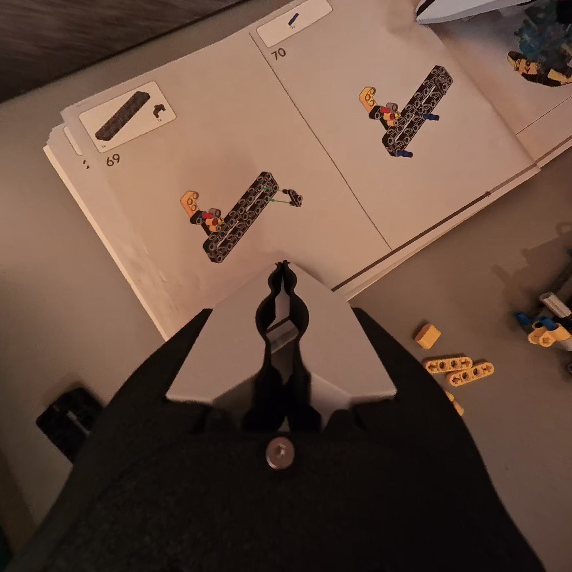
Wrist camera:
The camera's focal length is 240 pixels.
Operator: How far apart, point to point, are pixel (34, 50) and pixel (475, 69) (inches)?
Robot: Around 11.4 inches.
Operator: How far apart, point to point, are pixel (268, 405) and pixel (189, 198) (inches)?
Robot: Around 5.5 inches.
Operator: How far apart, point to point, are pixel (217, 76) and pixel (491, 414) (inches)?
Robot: Around 11.4 inches.
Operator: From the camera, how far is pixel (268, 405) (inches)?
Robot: Around 5.8 inches.
